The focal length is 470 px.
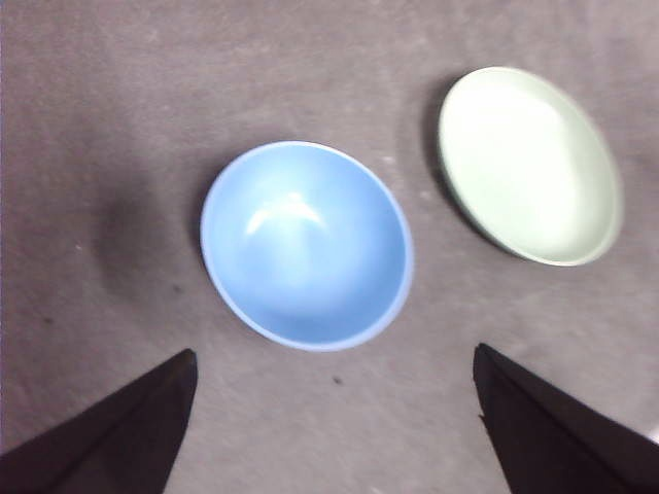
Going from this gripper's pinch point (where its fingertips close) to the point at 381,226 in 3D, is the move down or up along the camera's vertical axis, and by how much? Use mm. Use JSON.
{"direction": "up", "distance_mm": 44}

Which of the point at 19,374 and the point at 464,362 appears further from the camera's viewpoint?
the point at 464,362

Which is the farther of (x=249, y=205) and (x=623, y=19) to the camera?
(x=623, y=19)

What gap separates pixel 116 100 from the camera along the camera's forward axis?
0.330 m

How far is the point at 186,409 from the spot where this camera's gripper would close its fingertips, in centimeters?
4.0

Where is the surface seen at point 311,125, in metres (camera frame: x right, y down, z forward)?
(-0.021, -0.101, 0.383)

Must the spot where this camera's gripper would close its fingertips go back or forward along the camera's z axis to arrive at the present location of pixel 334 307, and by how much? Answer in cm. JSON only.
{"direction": "forward", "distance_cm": 19.8}

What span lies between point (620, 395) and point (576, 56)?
1.245ft

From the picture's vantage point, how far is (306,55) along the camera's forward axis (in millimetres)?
404

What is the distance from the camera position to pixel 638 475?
0.222 ft

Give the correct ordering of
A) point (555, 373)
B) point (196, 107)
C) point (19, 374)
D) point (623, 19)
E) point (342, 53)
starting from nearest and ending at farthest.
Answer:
point (19, 374)
point (196, 107)
point (555, 373)
point (342, 53)
point (623, 19)

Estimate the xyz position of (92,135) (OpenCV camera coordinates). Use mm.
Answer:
(-165, -76, 316)

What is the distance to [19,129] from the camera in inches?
11.83

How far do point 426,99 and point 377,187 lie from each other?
6.33 inches

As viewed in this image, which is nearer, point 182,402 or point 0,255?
point 182,402

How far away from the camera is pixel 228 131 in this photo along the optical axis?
0.354 m

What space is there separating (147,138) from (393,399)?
25.4cm

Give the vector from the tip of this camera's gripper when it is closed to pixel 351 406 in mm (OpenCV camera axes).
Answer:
(9, 80, 200)

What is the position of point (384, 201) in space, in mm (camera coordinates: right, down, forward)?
(33, -32, 326)

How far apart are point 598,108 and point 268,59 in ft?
1.248

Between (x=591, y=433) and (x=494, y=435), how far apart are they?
0.106 ft

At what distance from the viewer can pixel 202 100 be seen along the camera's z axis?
1.161 feet

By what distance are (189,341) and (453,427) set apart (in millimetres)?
199

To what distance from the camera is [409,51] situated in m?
0.450

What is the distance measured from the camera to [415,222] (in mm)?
391

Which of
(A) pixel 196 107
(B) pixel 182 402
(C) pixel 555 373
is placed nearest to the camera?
(B) pixel 182 402

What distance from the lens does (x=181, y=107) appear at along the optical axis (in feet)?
1.135
